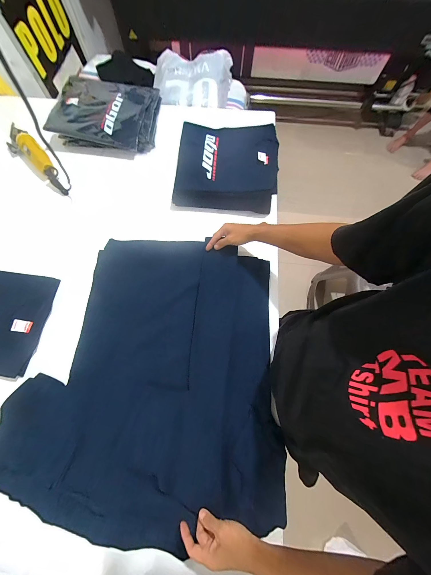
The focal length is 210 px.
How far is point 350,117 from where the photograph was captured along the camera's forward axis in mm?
1984

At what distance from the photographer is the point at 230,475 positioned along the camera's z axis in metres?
0.488

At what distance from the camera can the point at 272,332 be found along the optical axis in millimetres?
603

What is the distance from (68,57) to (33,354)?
2.086m

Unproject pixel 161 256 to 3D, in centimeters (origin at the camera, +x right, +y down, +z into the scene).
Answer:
(-17.1, -9.4, 66.6)

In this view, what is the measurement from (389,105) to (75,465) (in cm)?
299.8

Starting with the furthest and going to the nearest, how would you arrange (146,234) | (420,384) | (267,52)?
(267,52) > (146,234) > (420,384)

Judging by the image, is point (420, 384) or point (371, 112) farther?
point (371, 112)

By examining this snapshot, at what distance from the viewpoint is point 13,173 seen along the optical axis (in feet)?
2.563

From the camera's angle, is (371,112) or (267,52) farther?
(371,112)

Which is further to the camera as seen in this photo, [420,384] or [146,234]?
[146,234]

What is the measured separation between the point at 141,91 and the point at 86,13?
1692 mm

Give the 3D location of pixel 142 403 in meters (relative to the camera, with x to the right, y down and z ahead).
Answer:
(-0.195, 0.308, 0.546)

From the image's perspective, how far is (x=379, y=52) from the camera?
4.925 feet

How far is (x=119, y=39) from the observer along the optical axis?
1.835 meters

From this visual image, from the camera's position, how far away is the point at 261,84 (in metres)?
1.886

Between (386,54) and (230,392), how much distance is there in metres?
2.415

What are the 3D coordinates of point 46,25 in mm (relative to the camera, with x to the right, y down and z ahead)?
(-1037, -1594, 1340)

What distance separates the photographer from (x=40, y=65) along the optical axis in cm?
133.4

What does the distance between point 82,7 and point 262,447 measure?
2.871m

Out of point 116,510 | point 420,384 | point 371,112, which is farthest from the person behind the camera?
point 371,112

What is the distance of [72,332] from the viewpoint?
0.604 meters

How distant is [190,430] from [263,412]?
19.0cm
